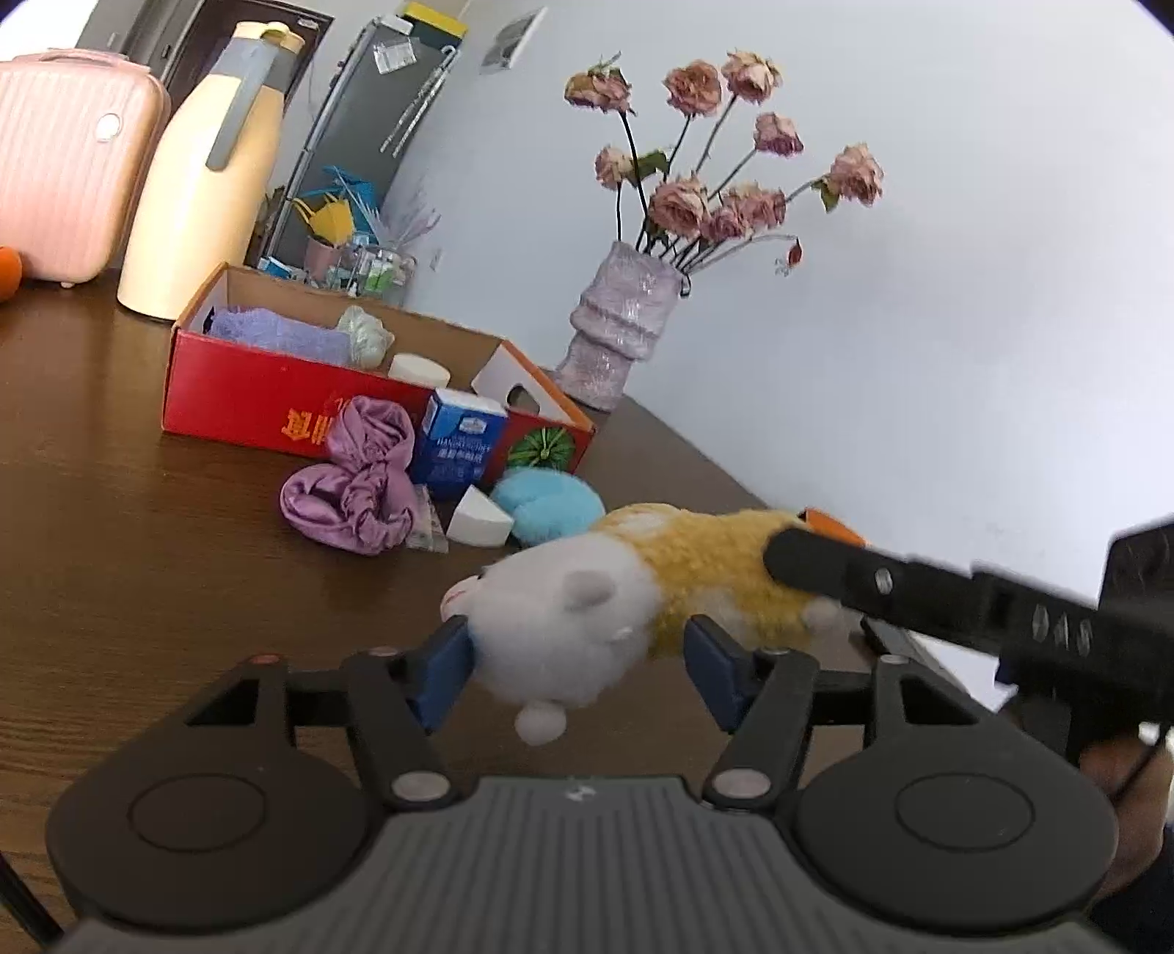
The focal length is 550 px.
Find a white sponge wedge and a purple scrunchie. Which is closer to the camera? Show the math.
White sponge wedge: at (478, 525), depth: about 34.8 cm
Purple scrunchie: at (353, 485), depth: about 28.3 cm
Comparison: 28.3 < 34.8
Answer: purple scrunchie
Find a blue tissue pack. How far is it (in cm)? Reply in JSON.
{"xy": [456, 445], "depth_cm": 35.8}
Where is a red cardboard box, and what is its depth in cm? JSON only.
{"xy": [243, 390], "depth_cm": 29.2}
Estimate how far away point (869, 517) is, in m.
0.684
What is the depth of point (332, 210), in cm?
222.3
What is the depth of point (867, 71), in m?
0.665
